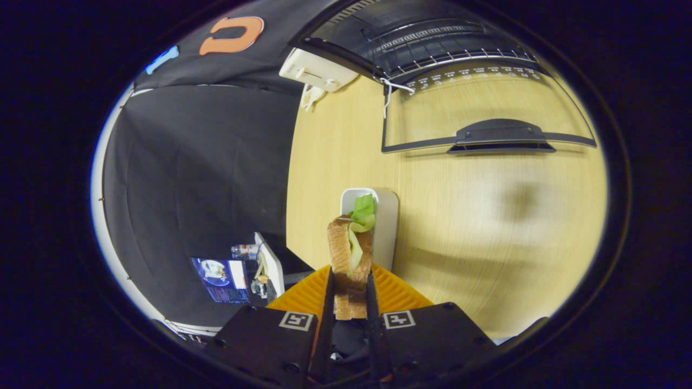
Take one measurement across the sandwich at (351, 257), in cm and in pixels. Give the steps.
Actual size ≈ 3.0 cm
Endpoints: (331, 257), (372, 257)
Size in pixels = 372 - 331 = 41 px
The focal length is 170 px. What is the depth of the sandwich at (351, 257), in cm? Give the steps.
Depth = focal length × actual size / size in pixels = 170 × 3.0 / 41 = 12.4 cm
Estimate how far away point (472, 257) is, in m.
0.154
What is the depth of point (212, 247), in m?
0.817
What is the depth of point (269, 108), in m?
0.770
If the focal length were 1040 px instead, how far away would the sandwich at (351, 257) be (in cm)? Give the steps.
Depth = focal length × actual size / size in pixels = 1040 × 3.0 / 41 = 76.1 cm
